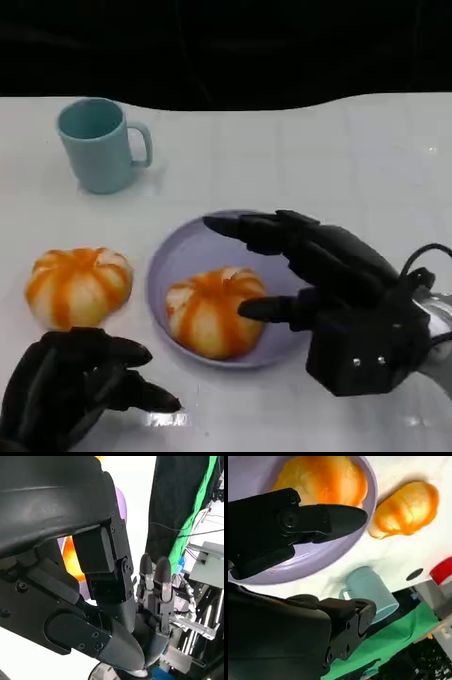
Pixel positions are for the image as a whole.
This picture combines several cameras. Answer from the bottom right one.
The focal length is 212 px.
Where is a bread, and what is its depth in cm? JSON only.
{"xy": [322, 475], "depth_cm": 17.1}
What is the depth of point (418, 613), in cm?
106.5
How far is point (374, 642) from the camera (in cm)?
89.8
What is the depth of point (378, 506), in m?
0.287
